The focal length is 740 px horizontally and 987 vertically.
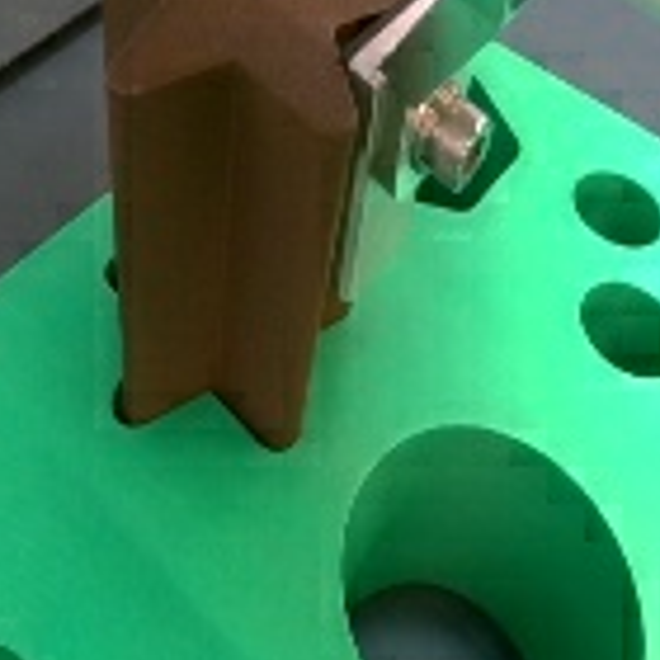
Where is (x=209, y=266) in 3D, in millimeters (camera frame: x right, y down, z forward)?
(-21, -8, 129)

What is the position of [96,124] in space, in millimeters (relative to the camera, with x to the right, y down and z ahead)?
(-90, -60, 276)

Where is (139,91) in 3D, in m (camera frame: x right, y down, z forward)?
(-0.027, -0.026, 0.103)

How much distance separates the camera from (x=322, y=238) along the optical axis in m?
0.116

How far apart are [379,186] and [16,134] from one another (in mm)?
194

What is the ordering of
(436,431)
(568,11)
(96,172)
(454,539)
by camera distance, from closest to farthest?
1. (436,431)
2. (454,539)
3. (96,172)
4. (568,11)

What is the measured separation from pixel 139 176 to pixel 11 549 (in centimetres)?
5.7

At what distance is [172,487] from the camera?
13.7 cm

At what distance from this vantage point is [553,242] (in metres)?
0.185

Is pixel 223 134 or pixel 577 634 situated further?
pixel 577 634

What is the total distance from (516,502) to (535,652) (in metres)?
0.032

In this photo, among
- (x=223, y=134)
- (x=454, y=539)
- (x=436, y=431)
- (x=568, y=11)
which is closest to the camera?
(x=223, y=134)

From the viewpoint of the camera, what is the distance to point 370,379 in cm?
15.8

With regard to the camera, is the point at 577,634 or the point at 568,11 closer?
the point at 577,634

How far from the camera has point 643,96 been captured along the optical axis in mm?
318

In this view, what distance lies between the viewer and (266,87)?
108mm

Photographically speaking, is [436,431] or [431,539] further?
[431,539]

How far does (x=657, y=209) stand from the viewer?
198 millimetres

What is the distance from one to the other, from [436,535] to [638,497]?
0.144 ft

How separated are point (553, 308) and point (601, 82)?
176 mm

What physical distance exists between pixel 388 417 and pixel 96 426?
5.9 cm

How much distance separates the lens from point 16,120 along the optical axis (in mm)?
273

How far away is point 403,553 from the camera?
175mm
